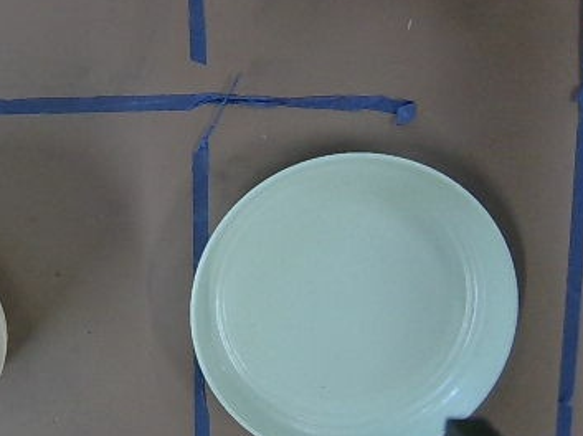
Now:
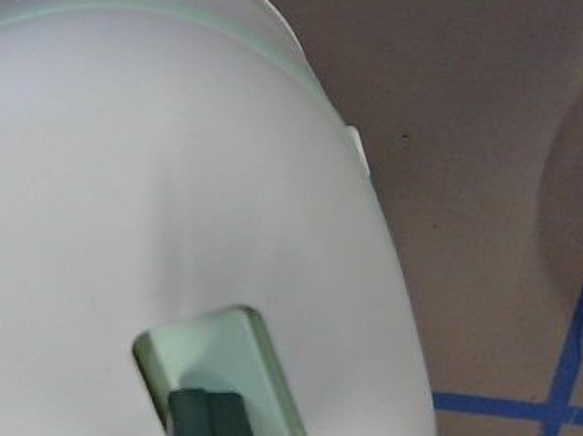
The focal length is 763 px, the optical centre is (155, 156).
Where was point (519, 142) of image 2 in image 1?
[127, 271]
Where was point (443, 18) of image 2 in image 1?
[63, 200]
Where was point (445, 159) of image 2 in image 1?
[85, 287]
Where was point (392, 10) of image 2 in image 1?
[32, 197]
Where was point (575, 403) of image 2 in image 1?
out of view
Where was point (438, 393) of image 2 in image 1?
out of view
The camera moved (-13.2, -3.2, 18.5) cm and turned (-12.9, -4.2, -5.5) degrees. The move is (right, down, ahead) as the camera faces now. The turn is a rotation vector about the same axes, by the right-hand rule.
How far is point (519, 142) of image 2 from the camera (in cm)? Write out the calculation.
Same point in image 1: (127, 271)
Lens distortion: small
Corrected for the turn = (127, 271) rotated by (12.9, 4.2, 5.5) degrees = (181, 98)
Shift in x = 181 - 519 = -338 px
Pixels from centre = 181 - 155 = 26 px
Depth = (focal length × move right - pixels from centre × move ahead) / shift = (763 × (-13.2) - 26 × 18.5) / (-338) = (-10071.6 - 481) / (-338) = -10552.6 / (-338) = 31.2 cm
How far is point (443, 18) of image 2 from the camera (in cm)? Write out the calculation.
Same point in image 1: (63, 200)
Lens distortion: small
Corrected for the turn = (63, 200) rotated by (12.9, 4.2, 5.5) degrees = (123, 21)
Shift in x = 123 - 443 = -320 px
Pixels from centre = 123 - 155 = -32 px
Depth = (focal length × move right - pixels from centre × move ahead) / shift = (763 × (-13.2) - (-32) × 18.5) / (-320) = (-10071.6 - (-592)) / (-320) = -9479.6 / (-320) = 29.6 cm
